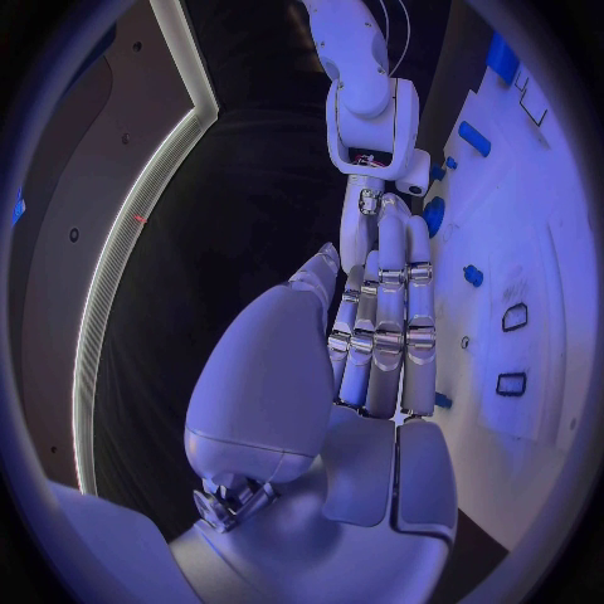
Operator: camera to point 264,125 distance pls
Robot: 802 mm
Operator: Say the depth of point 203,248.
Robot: 694 mm
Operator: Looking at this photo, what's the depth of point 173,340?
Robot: 631 mm
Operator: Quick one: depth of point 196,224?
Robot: 730 mm
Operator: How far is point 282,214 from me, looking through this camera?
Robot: 665 mm
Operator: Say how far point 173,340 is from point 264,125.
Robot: 1073 mm
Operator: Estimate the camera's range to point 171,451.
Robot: 502 mm
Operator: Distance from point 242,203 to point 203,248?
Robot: 247 mm
